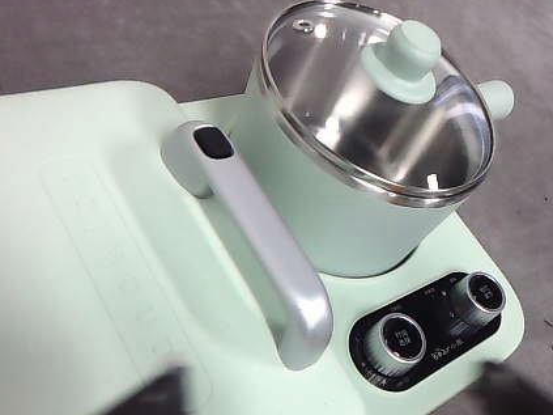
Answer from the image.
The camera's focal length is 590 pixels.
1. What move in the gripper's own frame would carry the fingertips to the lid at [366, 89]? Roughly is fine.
right by 2 cm; up by 3 cm; forward by 24 cm
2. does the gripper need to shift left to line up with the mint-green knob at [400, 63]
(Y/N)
N
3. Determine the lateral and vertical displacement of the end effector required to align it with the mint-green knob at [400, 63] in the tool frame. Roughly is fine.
right by 4 cm; up by 5 cm
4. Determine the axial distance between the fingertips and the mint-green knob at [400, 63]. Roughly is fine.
approx. 24 cm
